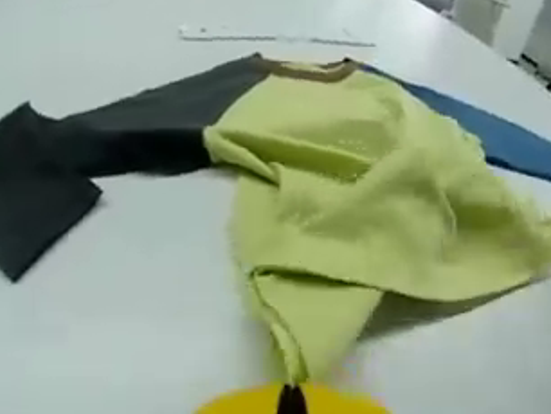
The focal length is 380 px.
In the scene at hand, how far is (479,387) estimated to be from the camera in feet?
0.59

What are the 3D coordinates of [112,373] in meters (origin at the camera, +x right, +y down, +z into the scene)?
(-0.081, 0.080, 0.161)

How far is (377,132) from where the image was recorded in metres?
0.32

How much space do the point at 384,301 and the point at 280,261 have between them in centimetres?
6.9

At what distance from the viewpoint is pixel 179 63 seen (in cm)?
41.0

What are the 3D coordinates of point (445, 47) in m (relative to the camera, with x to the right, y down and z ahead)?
(0.333, -0.321, 0.656)

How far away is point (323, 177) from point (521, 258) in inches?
6.47

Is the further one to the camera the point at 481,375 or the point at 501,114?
the point at 501,114

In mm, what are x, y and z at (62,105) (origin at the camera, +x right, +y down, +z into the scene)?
(-210, -102, 324)

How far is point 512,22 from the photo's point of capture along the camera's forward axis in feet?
10.48

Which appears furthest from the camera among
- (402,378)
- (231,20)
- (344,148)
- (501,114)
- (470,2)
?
(470,2)

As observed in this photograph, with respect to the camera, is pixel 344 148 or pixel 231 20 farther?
pixel 231 20

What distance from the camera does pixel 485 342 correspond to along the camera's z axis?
202 mm

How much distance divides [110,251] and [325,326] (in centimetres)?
13.4

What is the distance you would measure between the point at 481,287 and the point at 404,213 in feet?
0.25

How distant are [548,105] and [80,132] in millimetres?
746

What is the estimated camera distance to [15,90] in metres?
0.34

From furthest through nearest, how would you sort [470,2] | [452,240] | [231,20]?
[470,2]
[231,20]
[452,240]

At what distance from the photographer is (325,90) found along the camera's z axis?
0.39m

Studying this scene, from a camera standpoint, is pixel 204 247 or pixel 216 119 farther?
pixel 216 119

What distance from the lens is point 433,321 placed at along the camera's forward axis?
0.689ft

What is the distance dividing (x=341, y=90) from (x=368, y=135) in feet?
0.33

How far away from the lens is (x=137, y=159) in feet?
0.87
